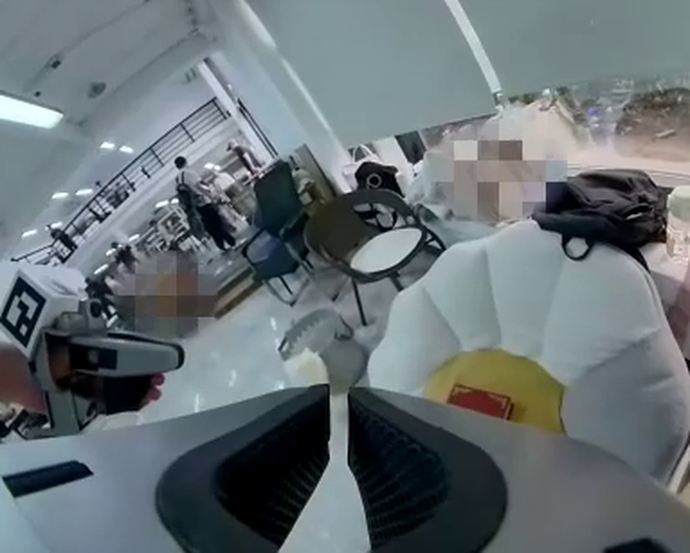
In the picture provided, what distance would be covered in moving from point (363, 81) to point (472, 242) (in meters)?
1.147

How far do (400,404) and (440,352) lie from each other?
83.3cm

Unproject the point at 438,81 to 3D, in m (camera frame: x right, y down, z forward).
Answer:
(0.378, -0.764, 0.896)

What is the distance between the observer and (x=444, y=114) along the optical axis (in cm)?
101.3

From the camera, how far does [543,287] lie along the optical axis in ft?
1.898

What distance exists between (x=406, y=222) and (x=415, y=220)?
4.9 cm

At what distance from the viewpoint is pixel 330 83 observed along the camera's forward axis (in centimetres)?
160.2

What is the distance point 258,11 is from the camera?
62.19 inches

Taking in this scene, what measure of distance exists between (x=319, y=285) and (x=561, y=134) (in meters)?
1.844

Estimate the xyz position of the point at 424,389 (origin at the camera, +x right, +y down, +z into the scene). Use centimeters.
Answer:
(25.0, 36.2, 82.5)

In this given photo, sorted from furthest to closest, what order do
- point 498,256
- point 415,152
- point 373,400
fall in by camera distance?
point 415,152, point 498,256, point 373,400

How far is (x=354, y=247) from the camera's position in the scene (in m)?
1.392

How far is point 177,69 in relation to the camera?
7.592 feet

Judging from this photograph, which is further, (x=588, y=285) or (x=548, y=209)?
(x=548, y=209)

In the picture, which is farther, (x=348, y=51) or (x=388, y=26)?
(x=348, y=51)

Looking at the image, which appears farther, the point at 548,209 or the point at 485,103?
the point at 485,103

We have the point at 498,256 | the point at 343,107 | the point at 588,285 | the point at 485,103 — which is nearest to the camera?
the point at 588,285

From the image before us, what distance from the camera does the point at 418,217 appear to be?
129.3 centimetres

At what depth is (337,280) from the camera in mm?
2127

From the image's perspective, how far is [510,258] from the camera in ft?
2.162

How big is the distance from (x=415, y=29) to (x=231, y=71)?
303.0 cm

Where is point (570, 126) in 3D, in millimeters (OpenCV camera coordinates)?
(951, -605, 853)

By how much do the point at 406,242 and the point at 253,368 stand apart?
1.433m
